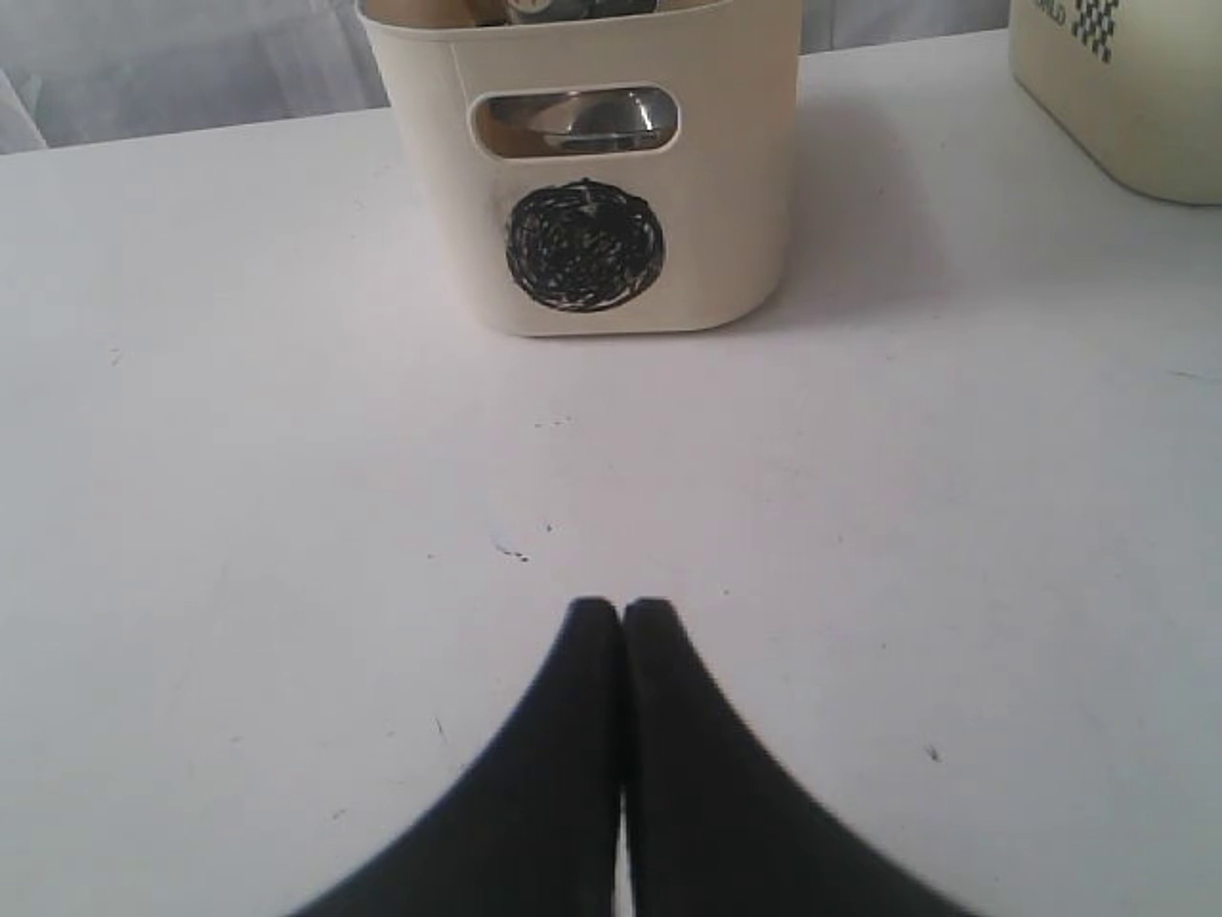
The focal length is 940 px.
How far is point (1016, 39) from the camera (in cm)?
58.0
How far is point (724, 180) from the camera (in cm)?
37.0
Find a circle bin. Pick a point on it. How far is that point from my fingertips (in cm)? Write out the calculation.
Where the fingertips would meet: pixel (620, 667), depth ≈ 12.0 cm
Circle bin: pixel (604, 161), depth ≈ 36.2 cm
Forward = object depth - fingertip depth = 36.2 - 12.0 = 24.2 cm
Right of the fingertips ≈ -0.3 cm
Down from the fingertips ≈ -13.0 cm
Straight-line distance = √(forward² + right² + down²) = √(24.2² + (-0.3)² + (-13.0)²) = 27.5 cm
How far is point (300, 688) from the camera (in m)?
0.296
